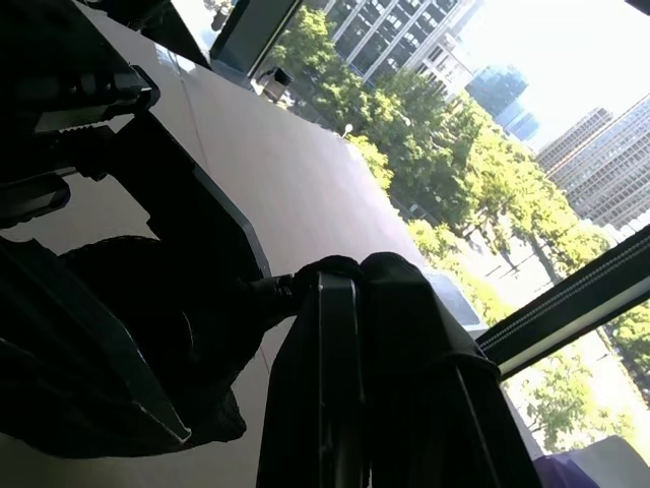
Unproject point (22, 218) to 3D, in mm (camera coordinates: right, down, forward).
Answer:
(-87, -8, 117)

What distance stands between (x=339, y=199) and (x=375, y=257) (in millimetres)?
562

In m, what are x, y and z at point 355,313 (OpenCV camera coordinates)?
(0.006, 0.012, 0.069)

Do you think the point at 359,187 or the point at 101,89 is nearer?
the point at 101,89

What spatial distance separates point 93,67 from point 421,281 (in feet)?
0.31

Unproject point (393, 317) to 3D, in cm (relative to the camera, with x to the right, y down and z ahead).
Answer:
(1.3, 1.2, 6.9)

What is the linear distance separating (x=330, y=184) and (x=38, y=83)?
1.948 ft

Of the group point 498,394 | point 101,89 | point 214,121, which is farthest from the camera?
point 214,121

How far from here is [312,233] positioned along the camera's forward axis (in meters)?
0.50

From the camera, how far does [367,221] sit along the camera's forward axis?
0.67m

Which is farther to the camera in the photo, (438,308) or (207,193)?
(207,193)

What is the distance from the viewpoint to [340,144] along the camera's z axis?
85.8cm

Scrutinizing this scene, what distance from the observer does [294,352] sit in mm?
65

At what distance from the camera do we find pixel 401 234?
75.6 cm

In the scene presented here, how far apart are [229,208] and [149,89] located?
45mm

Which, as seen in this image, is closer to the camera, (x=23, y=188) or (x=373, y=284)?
(x=373, y=284)

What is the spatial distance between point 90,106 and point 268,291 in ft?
0.22

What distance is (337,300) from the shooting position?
0.235 ft

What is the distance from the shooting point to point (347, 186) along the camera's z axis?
727 mm

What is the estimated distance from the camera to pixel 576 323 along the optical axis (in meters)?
0.58

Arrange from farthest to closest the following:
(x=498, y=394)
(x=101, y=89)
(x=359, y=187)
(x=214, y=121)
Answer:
(x=359, y=187) > (x=214, y=121) > (x=101, y=89) > (x=498, y=394)

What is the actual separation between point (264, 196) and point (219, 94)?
0.21 meters

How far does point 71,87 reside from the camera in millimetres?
94
